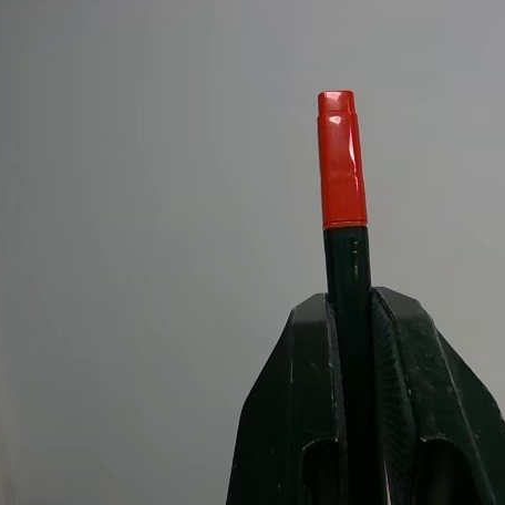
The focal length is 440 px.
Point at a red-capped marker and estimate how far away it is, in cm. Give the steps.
Pixel: (342, 166)
Opposite edges: (319, 160), (361, 157)
Apparent span = √((361 - 319)² + (160 - 157)²) = 42 px
Actual span ≈ 1.0 cm
Distance from the camera = focal length · actual span / apparent span = 440 · 1.0 / 42 = 10.5 cm
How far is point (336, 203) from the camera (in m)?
0.102
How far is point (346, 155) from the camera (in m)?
0.104
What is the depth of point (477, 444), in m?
0.059
